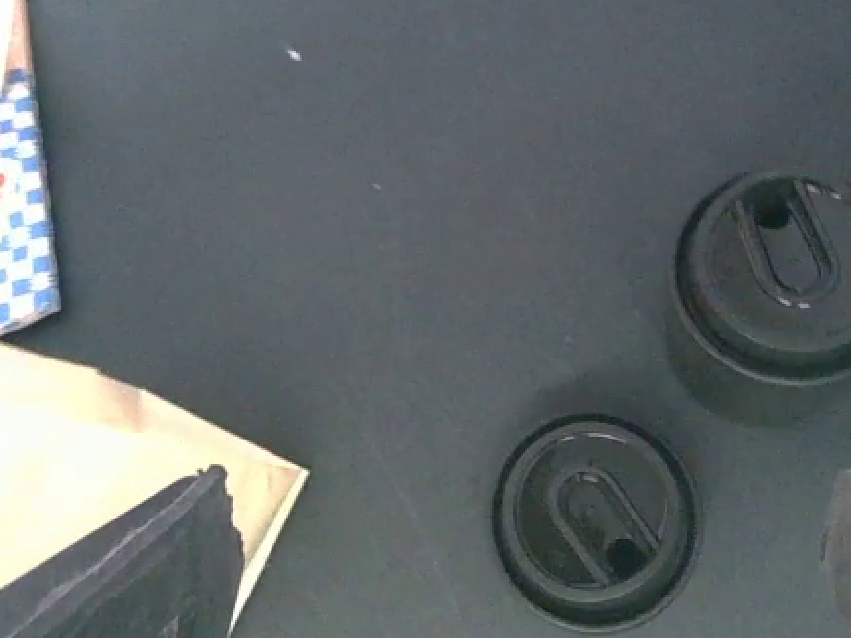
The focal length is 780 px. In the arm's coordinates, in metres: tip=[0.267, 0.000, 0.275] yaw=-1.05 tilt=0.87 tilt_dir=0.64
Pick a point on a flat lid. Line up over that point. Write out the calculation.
Flat lid: at (593, 520)
Spot straight below the gripper: (607, 562)
Gap right in the picture ~ -0.005 m
Gap up in the picture ~ 0.016 m
Picture right, in the arm's axes = (cos(yaw), sin(yaw)) = (cos(-1.05), sin(-1.05)) = (0.498, -0.867)
Picture up, in the arm's axes = (-sin(yaw), cos(yaw)) = (0.867, 0.498)
Move = gap right * picture right + gap up * picture up = -0.005 * (0.498, -0.867) + 0.016 * (0.867, 0.498) = (0.011, 0.012) m
Target = tip + move = (0.267, 0.000) + (0.011, 0.012) = (0.278, 0.012) m
Distance to move = sqrt(0.011**2 + 0.012**2) = 0.016 m
Lined up before the move (within 0.02 m)? 0.016 < 0.02, so yes
